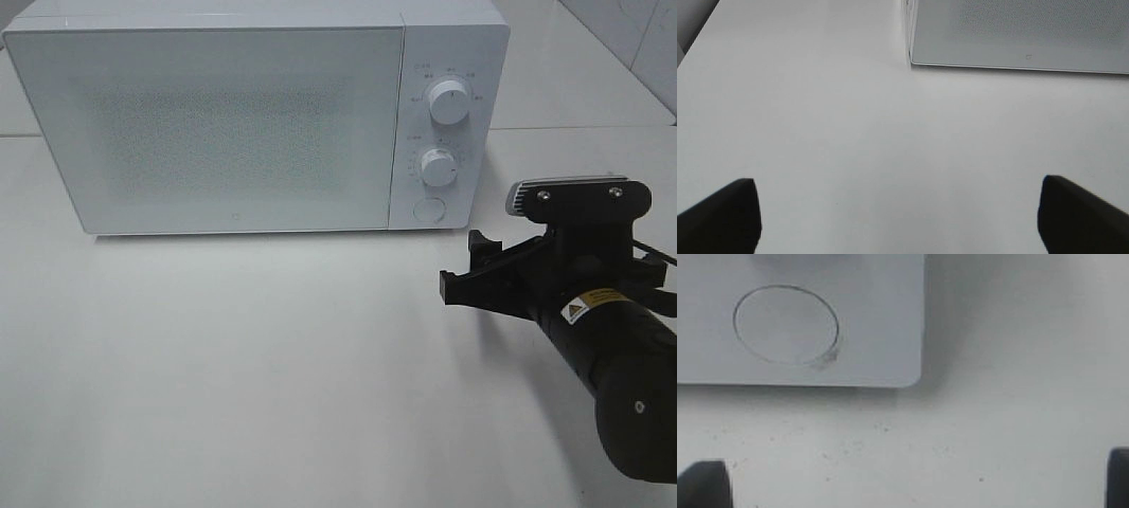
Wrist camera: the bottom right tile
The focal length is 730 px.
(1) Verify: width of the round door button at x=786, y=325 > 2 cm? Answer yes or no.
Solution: yes
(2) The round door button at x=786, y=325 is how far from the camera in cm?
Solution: 24.9 cm
